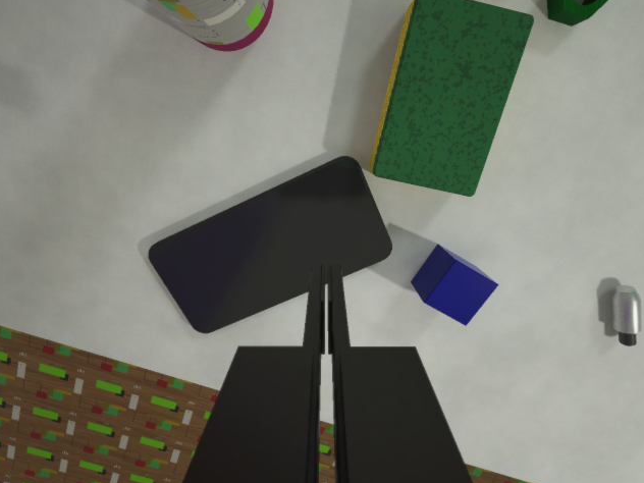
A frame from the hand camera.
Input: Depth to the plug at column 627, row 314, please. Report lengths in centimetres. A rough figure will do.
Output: ~23 cm.
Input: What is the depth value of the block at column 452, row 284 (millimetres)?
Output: ~205 mm.
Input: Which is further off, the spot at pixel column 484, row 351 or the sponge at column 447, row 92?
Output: The spot at pixel column 484, row 351.
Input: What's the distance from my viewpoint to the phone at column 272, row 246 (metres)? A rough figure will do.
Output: ~0.22 m.
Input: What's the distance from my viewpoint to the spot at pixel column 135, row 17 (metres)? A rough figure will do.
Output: ~0.19 m.
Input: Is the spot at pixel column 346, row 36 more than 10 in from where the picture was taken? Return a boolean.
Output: False
